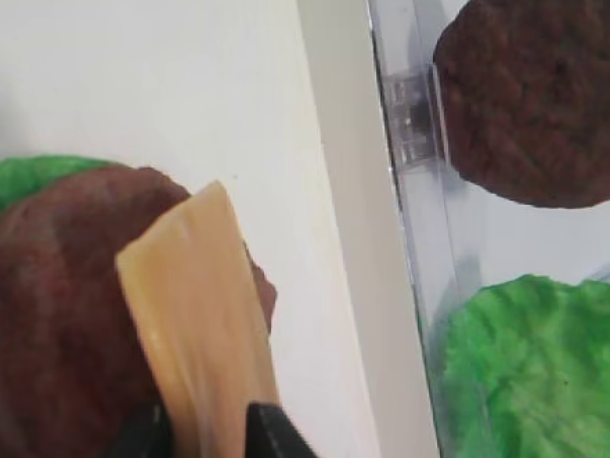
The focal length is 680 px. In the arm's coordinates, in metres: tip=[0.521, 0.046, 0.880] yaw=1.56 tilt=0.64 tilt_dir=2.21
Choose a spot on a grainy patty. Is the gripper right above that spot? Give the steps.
Grainy patty: pixel (541, 61)
Spot straight below the gripper: (137, 402)
Gap right in the picture: about 0.160 m
Gap up in the picture: about 0.101 m
Picture right, in the arm's axes = (cos(yaw), sin(yaw)) = (cos(1.56), sin(1.56)) = (0.011, 1.000)
Picture up, in the arm's axes = (-sin(yaw), cos(yaw)) = (-1.000, 0.011)
Move = gap right * picture right + gap up * picture up = 0.160 * (0.011, 1.000) + 0.101 * (-1.000, 0.011) = (-0.099, 0.161) m
Target = tip + move = (0.521, 0.046) + (-0.099, 0.161) = (0.422, 0.207) m
Distance to move = sqrt((-0.099)^2 + 0.161^2) = 0.189 m
Lined up (within 0.02 m)? 0.189 >= 0.02, so no
